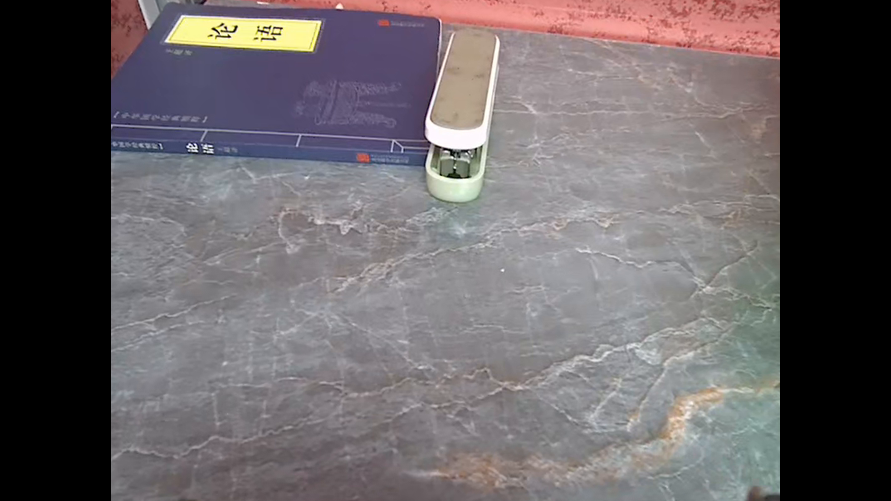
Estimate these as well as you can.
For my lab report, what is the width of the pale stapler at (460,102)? 1.2 in.
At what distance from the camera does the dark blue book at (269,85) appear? 12.8 in.
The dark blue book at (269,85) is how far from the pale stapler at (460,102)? 5.0 in.
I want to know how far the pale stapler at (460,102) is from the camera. 10.6 in.
